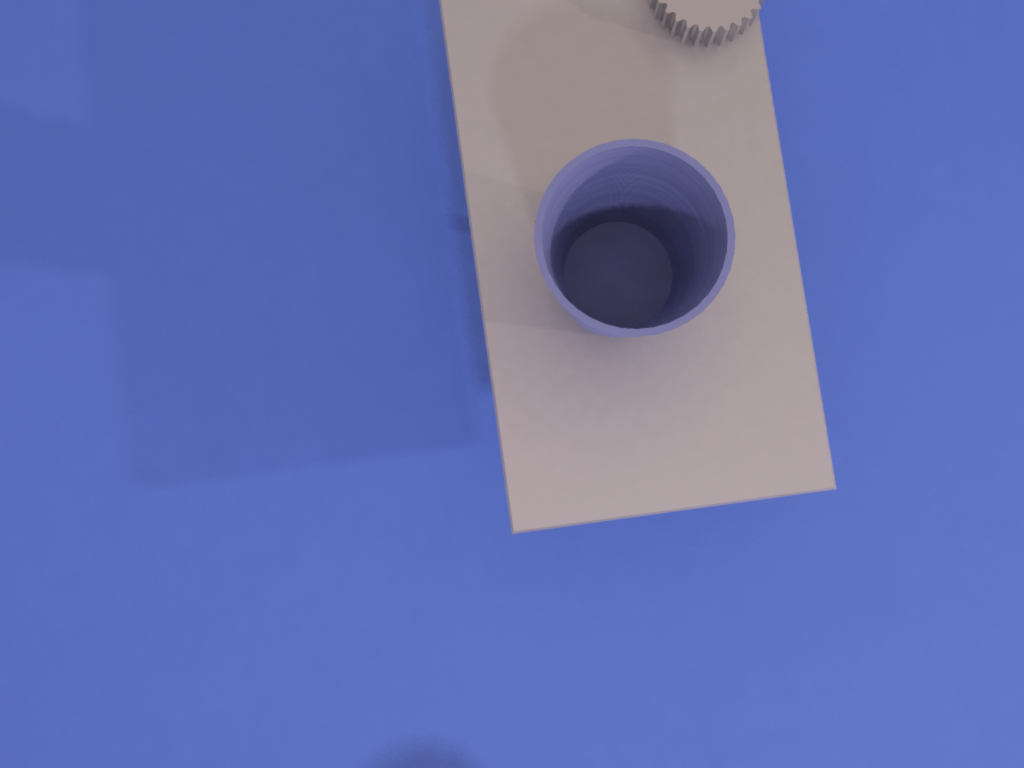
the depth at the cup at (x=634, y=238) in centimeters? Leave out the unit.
58.9
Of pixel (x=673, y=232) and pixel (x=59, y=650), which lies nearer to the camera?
pixel (x=673, y=232)
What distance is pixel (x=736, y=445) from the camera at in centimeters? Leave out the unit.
58.4
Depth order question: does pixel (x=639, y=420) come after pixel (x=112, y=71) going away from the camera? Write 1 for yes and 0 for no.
0
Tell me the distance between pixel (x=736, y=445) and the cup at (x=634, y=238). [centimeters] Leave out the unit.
10.2
